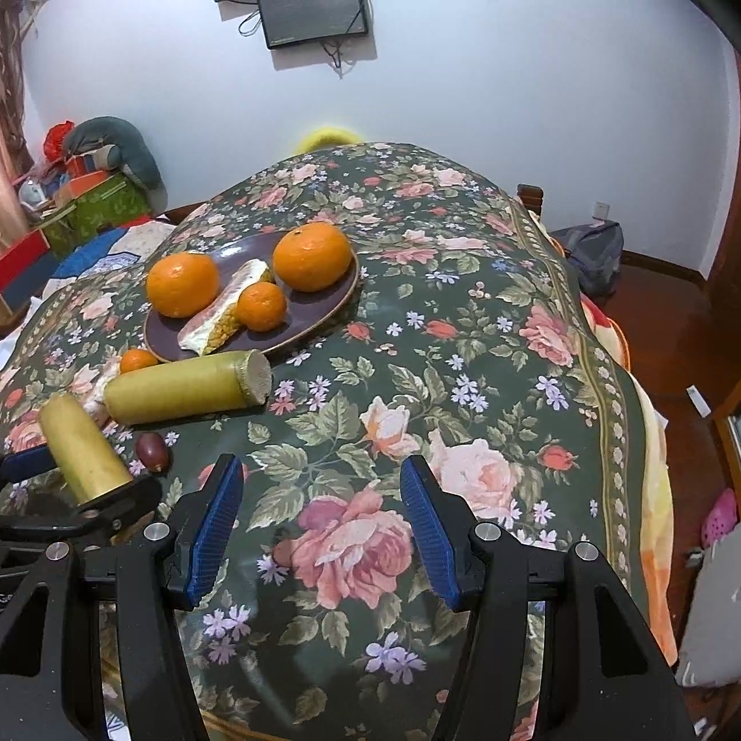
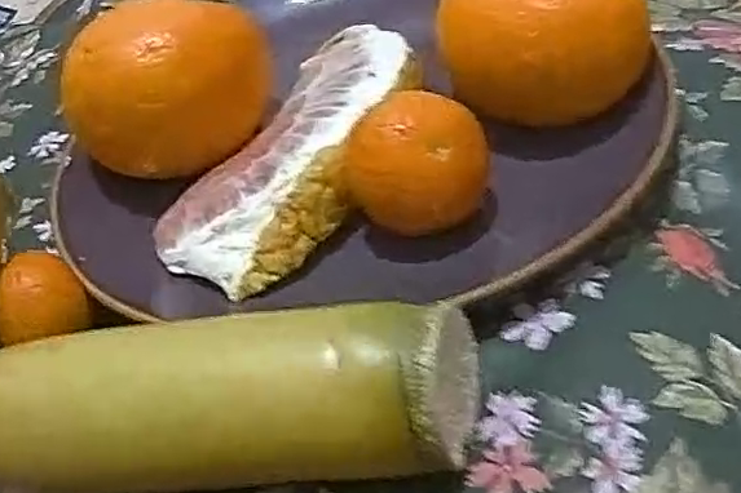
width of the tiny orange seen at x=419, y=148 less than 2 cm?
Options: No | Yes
No
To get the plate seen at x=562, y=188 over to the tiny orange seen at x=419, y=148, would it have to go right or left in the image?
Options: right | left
left
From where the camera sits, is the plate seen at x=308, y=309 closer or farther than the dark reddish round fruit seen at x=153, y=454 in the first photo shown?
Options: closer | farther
farther
